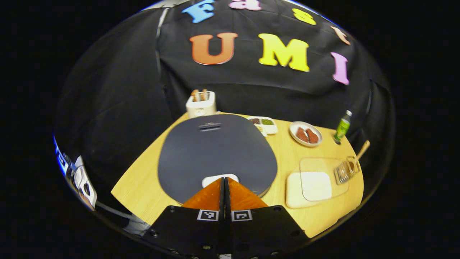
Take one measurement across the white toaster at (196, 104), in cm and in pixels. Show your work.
Actual size ~ 12.9 cm
Edges: (185, 106), (215, 102)
Apparent size = sqrt((215 - 185)**2 + (106 - 102)**2) = 30 px
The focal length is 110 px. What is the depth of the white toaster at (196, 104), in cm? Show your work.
Distance = focal length * actual size / apparent size = 110 * 12.9 / 30 = 47.3 cm
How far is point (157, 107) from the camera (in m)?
0.717
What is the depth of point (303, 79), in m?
0.539
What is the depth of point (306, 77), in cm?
52.7
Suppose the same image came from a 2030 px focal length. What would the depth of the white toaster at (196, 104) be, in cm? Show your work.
Distance = focal length * actual size / apparent size = 2030 * 12.9 / 30 = 872.9 cm
